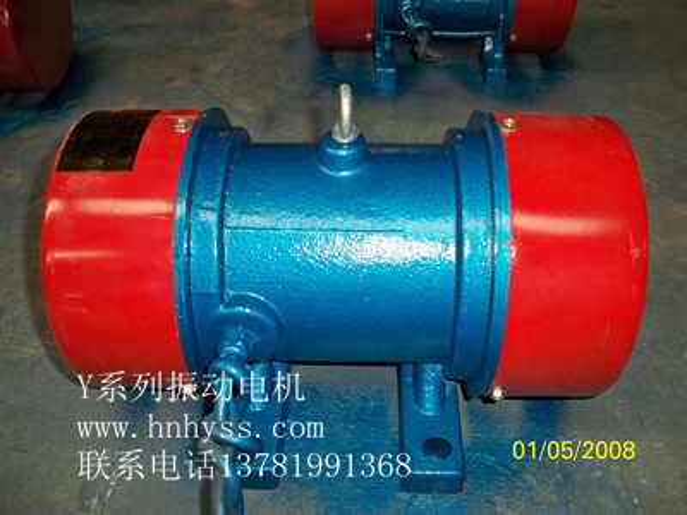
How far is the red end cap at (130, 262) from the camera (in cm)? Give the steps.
Opposite edges: (127, 109), (115, 377)
Actual size ≈ 21.2 cm
Size in the image = √((127 − 115)² + (377 − 109)²) = 268 px
Focal length ≈ 700 px
Depth = focal length × actual size ÷ size in the image = 700 × 21.2 ÷ 268 = 55.4 cm
